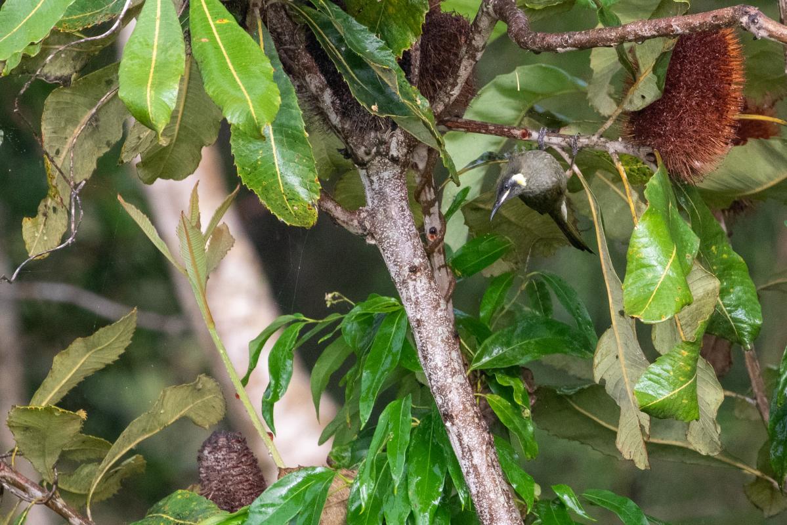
- how wide the tree branch located at 552,138 is in cm?
- Roughly 1.0cm.
- Would you mind estimating how wide the brown banksia cone located at 694,105 is in cm?
- Roughly 6.9cm.
- Width across the leaf stem located at 245,397, please. Answer in cm.
- Roughly 0.9cm.
- The brown banksia cone located at 694,105 — real length in cm?
- Roughly 13.7cm.
- Measured side to side, is the narrow lance-shaped leaf located at 619,355 larger than 2.6cm? True or false?
- True.
- How far off is the tree branch located at 552,138 from the brown banksia cone located at 694,105 in cm?
- Roughly 12.8cm.
- dist the leaf stem located at 245,397 to the narrow lance-shaped leaf located at 619,355 in cm?
- Roughly 36.6cm.
